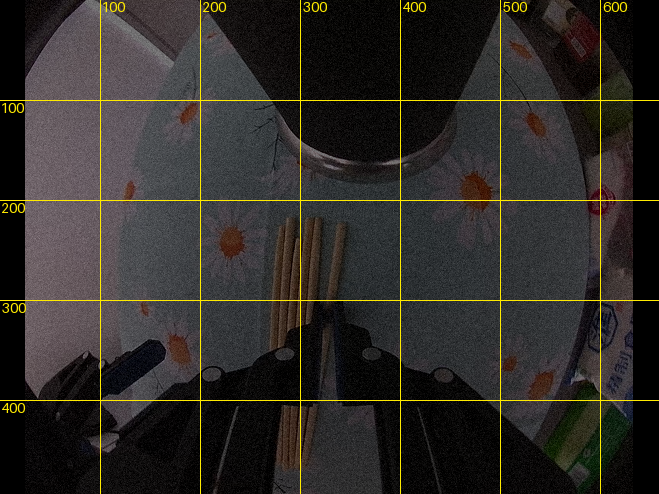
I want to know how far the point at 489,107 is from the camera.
approx. 0.111 meters
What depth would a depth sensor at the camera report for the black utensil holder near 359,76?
approx. 0.054 meters
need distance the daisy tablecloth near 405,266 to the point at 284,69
approx. 0.109 meters
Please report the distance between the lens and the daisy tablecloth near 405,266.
approx. 0.122 meters
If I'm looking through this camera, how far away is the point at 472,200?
approx. 0.115 meters
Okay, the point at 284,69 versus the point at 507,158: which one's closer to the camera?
the point at 284,69
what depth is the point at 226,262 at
approx. 0.141 meters
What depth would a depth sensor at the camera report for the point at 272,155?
approx. 0.137 meters
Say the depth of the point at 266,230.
approx. 0.136 meters
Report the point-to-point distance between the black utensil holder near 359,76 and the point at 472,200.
approx. 0.099 meters
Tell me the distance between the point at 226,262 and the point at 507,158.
approx. 0.198 meters
